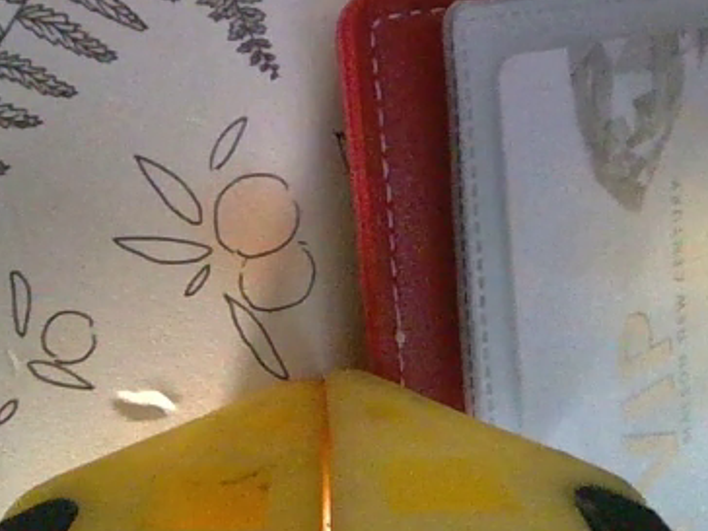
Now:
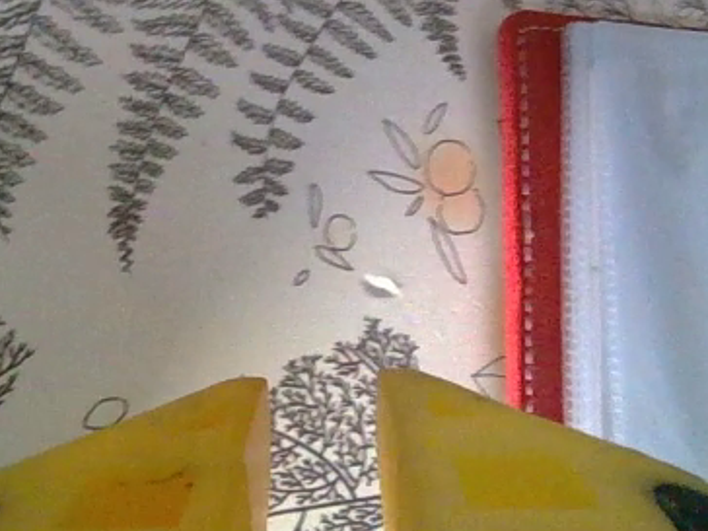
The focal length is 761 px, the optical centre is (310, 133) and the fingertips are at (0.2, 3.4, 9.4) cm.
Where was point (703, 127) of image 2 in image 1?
[665, 124]
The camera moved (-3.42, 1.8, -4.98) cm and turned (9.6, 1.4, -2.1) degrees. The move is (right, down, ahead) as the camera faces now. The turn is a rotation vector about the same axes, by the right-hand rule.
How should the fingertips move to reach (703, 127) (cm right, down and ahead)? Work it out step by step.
Same point in image 1: (665, 124)
Lens distortion: small
Corrected for the turn = (665, 124) rotated by (-9.6, -1.4, 2.1) degrees = (645, 265)
Parallax in y = 265 - 127 = 138 px
Pixels from centre = 265 - 133 = 132 px
Depth = (focal length · move down - pixels from centre · move ahead) / parallax = (761 · 1.8 - 132 · (-4.98)) / 138 = (1369.8 - (-657.36)) / 138 = 2027.16 / 138 = 14.7 cm
Right of the camera = (x - centre x) · depth / focal length = (703 - 310) · 14.7 / 761 = 7.6 cm
Down from the camera = (y - centre y) · depth / focal length = (127 - 133) · 14.7 / 761 = -0.1 cm
From the fingertips = (right, down, depth) - fingertips = (7.6, -0.1, 14.7) - (0.2, 3.4, 9.4) = (7.4, -3.5, 5.3) cm
Is that point where the fingertips would close? no
